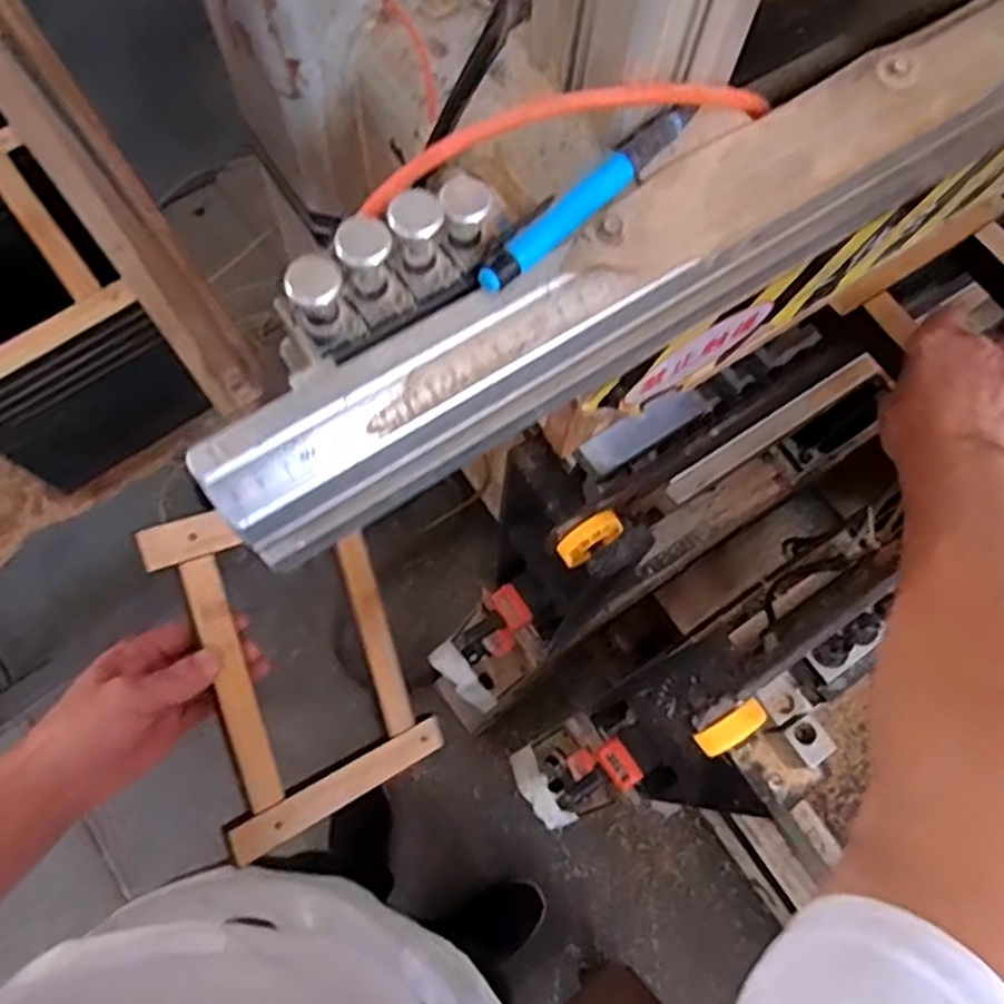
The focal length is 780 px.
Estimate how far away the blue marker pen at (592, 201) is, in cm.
30.6
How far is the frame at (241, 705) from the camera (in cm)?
57.8
